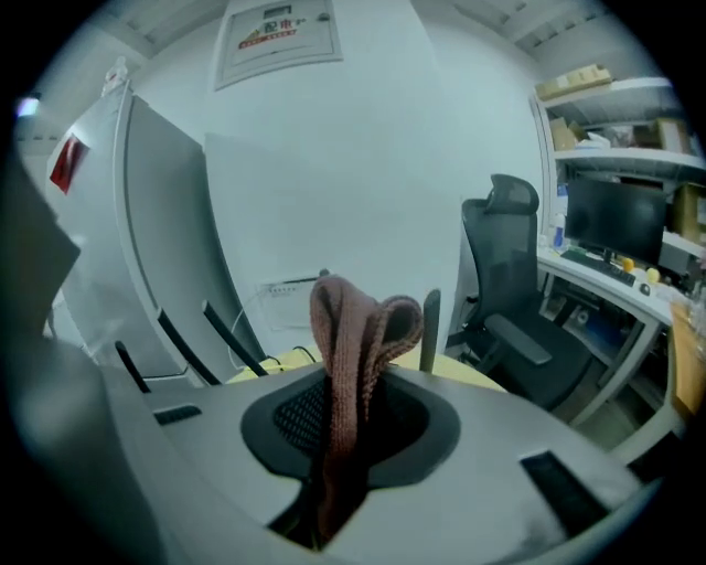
[request] What's the straight distance from the surface at 245,328 over to the surface at 380,347?
[reply] Approximately 972 mm
[request] How much is the distance from the surface at 502,349 to the surface at 276,212?
[reply] Approximately 844 mm
[request] How far would I have to move to get from the surface at 301,264 to the surface at 405,254 in a straight line?
[reply] Approximately 371 mm
[request] What's the distance to the surface at 301,264 from the camera position?
[reply] Approximately 557 mm
[request] the surface at 405,254 or the surface at 343,148 nearer to camera
[reply] The surface at 343,148
